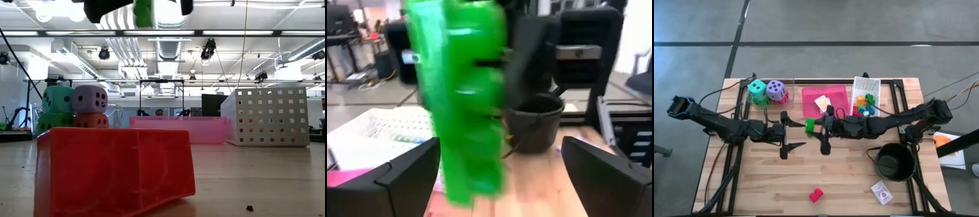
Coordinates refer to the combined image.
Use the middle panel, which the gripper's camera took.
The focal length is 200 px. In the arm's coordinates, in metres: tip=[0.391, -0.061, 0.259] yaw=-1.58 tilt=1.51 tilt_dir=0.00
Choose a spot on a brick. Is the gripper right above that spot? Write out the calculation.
Brick: at (466, 103)
Where the gripper would land: (503, 144)
Offset right in the image ≈ -0.019 m
Offset up in the image ≈ 0.002 m
Image right, in the arm's axes = (cos(yaw), sin(yaw)) = (cos(-1.58), sin(-1.58)) = (-0.009, -1.000)
Image up, in the arm's axes = (-sin(yaw), cos(yaw)) = (1.000, -0.009)
Move = offset right · image right + offset up · image up = -0.019 · (-0.009, -1.000) + 0.002 · (1.000, -0.009) = (0.002, 0.019) m
New position = tip + move = (0.391, -0.061) + (0.002, 0.019) = (0.393, -0.042) m
Length of the move = √(0.002² + 0.019²) = 0.019 m
Lined up (within 0.02 m)? 0.019 < 0.02, so yes
